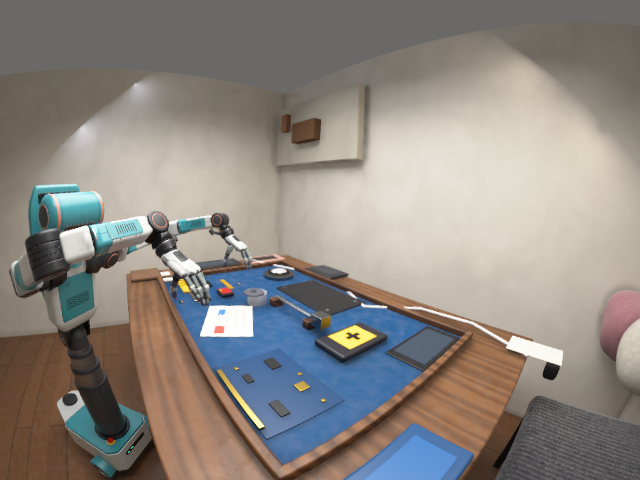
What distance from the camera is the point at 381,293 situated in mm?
1475

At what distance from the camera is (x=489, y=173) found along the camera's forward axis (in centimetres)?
135.3

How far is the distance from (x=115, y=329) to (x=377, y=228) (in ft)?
8.422

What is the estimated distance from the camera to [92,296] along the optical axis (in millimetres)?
759

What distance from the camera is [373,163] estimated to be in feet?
6.648

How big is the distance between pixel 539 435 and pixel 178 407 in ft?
3.876

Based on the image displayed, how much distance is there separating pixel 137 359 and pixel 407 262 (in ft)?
5.596

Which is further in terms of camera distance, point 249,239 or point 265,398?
point 249,239

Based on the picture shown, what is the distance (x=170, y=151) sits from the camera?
221.8cm

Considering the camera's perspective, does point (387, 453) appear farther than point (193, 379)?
No

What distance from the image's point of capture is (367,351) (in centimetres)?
88.0

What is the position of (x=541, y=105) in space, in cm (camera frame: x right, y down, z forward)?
(122.7, -74.5, 102.7)

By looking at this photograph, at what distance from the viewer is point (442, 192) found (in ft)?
5.289

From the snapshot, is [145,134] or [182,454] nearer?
[182,454]

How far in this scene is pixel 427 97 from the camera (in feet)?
5.225

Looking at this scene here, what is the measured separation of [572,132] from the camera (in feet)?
3.016

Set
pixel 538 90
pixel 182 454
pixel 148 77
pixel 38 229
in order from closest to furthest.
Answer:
1. pixel 182 454
2. pixel 38 229
3. pixel 538 90
4. pixel 148 77

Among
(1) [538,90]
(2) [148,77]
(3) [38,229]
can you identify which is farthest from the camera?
(2) [148,77]

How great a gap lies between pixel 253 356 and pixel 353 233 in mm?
1581

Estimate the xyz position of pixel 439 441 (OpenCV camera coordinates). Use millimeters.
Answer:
(268, 453, 454)

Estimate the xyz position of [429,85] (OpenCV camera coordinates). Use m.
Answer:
(0.752, -1.061, 1.563)

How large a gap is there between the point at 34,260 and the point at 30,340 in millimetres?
2518

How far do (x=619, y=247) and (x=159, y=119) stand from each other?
3487 mm
